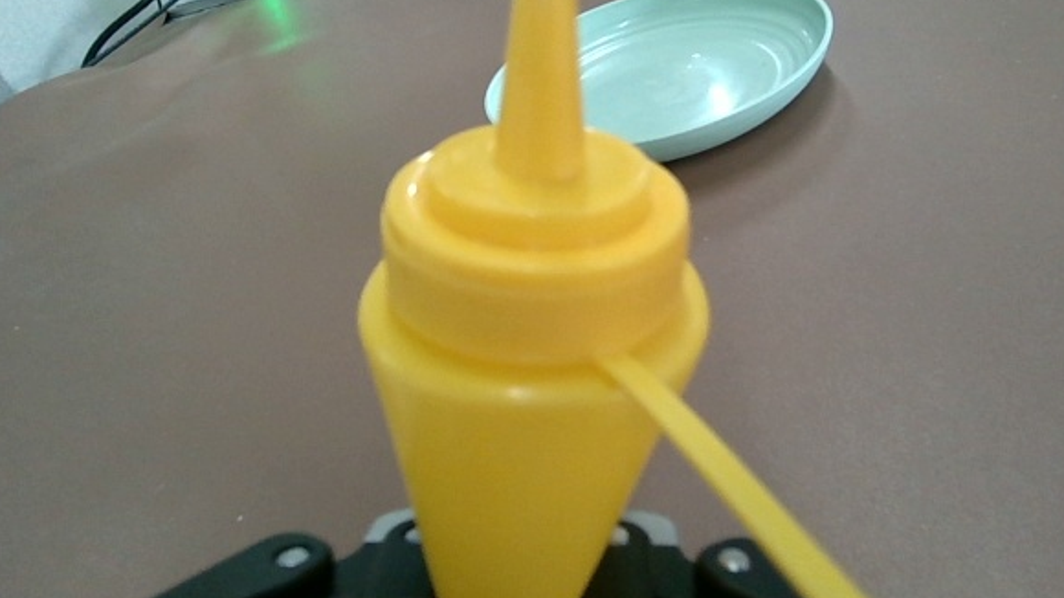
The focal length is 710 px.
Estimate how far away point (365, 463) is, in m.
0.257
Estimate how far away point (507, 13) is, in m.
0.619
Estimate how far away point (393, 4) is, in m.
0.743
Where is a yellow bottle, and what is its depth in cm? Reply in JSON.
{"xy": [534, 235], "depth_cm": 7.2}
